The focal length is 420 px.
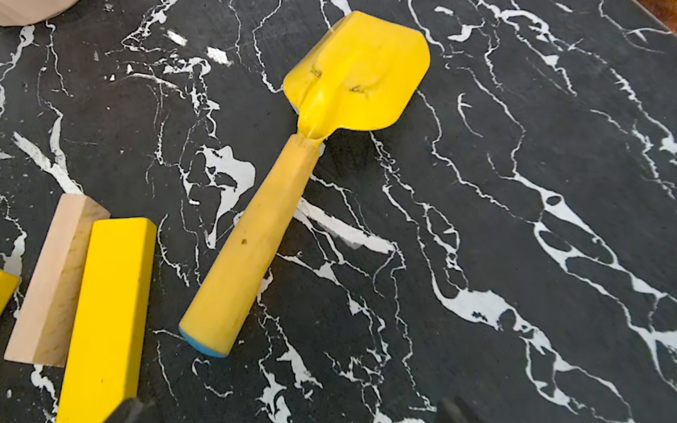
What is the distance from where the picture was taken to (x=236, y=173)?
0.231 meters

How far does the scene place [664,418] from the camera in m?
0.189

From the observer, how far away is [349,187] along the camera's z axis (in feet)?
0.740

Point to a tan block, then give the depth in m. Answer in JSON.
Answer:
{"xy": [58, 280], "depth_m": 0.189}

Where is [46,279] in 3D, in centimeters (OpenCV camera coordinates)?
(-13.9, 3.0, 18.9)

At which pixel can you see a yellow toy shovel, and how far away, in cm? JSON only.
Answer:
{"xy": [293, 186], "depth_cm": 19.8}

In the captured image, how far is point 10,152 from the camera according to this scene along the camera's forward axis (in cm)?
24.0

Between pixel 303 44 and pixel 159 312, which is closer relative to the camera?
pixel 159 312

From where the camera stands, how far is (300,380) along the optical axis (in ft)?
0.641

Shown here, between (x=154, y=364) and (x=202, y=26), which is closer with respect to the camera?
(x=154, y=364)

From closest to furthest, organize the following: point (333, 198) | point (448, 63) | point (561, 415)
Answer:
1. point (561, 415)
2. point (333, 198)
3. point (448, 63)

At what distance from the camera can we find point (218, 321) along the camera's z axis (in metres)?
0.181

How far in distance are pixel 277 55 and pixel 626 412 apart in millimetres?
236

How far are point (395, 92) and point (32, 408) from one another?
229mm

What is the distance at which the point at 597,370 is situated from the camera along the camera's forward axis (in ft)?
0.640

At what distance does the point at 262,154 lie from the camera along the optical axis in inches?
9.22

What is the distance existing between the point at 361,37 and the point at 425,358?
0.158m

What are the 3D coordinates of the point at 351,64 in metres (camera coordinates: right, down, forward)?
(0.006, -0.073, 0.221)

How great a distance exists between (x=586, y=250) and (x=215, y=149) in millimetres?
194
